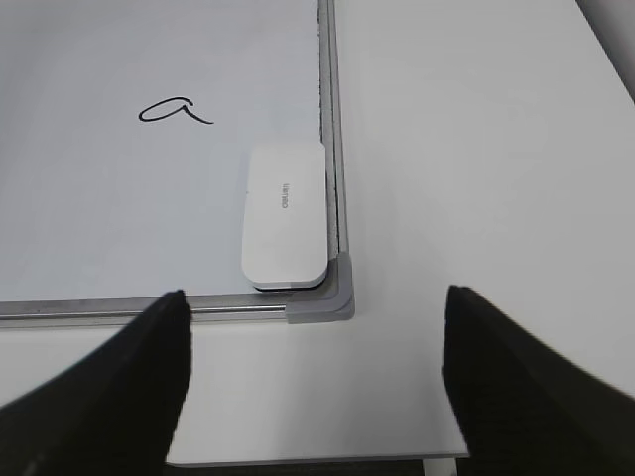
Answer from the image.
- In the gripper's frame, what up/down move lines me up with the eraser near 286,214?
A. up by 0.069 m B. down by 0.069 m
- B.
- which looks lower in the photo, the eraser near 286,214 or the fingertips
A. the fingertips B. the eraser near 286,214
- A.
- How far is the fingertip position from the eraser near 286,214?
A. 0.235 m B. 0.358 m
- A.
